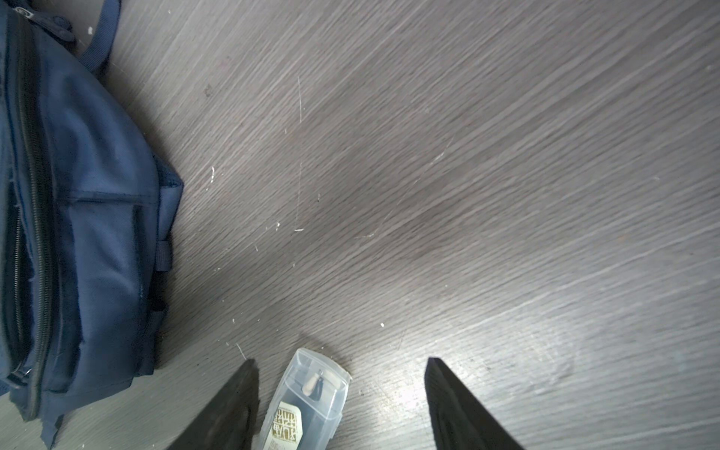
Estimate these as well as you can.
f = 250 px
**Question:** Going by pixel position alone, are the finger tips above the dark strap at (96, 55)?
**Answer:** No.

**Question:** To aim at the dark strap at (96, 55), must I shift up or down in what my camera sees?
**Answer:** The answer is up.

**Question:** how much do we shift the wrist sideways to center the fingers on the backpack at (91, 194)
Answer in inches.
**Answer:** Should be 7.2 inches left.

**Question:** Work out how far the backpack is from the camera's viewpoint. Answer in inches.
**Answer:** Maybe 6.9 inches.

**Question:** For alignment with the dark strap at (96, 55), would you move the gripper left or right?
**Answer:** I'd say left.

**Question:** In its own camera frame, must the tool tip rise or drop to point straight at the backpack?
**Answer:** It's up.

